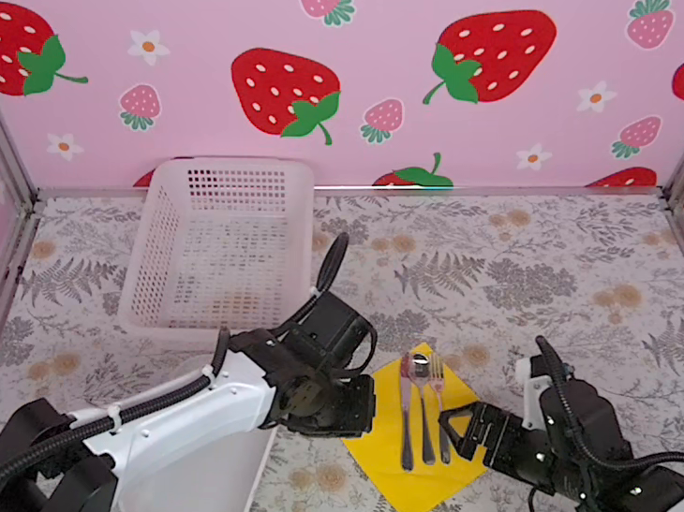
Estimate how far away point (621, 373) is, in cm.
101.2
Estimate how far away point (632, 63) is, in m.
1.083
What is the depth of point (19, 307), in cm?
108.7
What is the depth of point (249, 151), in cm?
119.4
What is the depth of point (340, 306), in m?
0.688
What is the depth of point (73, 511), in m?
0.441
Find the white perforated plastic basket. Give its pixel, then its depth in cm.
(218, 241), 117.0 cm
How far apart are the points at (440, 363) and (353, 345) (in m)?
0.345
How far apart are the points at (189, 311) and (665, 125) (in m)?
0.863
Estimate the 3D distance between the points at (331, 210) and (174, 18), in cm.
41.5
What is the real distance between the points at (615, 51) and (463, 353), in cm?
53.0
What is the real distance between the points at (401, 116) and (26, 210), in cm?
70.5
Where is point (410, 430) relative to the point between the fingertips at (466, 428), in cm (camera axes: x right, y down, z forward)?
-5.8, 2.4, 8.7
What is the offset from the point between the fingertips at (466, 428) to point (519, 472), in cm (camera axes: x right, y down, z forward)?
3.6, 2.2, -10.7
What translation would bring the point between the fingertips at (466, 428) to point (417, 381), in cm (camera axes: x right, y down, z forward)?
-4.4, -3.7, 12.0
